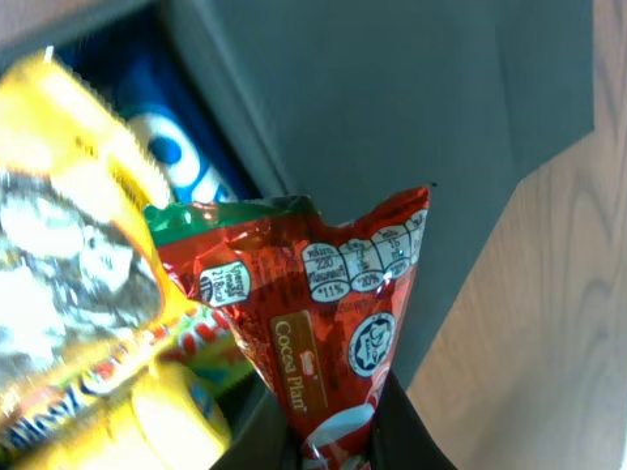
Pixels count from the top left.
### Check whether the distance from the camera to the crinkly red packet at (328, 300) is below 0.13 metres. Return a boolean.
True

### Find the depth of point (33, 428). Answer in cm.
Point (33, 428) sits about 19.1 centimetres away.

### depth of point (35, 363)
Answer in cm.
15.3 centimetres or so.

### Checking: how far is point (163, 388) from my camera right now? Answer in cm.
It's roughly 19.3 centimetres from the lens.

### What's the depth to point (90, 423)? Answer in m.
Around 0.191 metres.

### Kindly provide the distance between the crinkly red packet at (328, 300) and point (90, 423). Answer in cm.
Around 18.0 centimetres, point to point.

